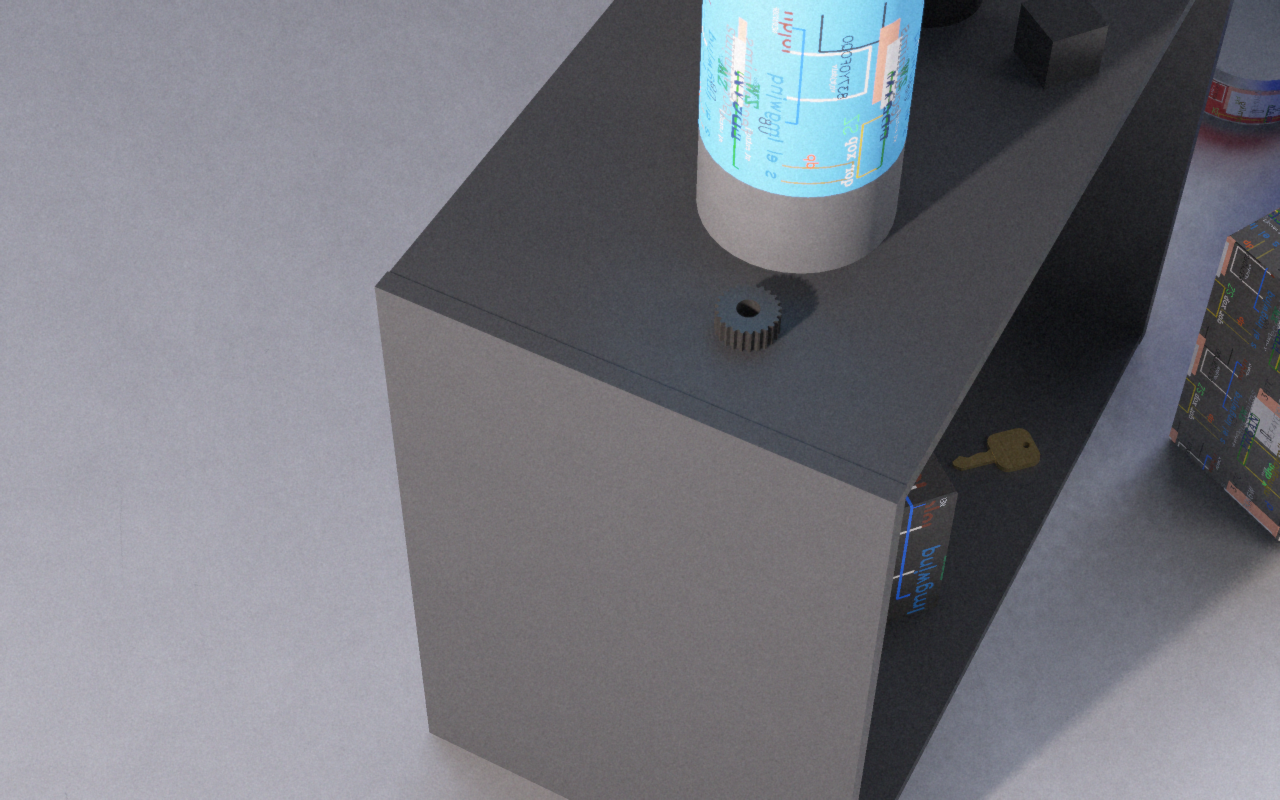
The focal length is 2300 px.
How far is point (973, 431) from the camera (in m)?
1.188
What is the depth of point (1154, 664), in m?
1.108
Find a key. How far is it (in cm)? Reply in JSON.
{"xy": [1004, 452], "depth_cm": 117.5}
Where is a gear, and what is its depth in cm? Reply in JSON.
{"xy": [747, 318], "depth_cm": 82.1}
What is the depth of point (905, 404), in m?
0.809
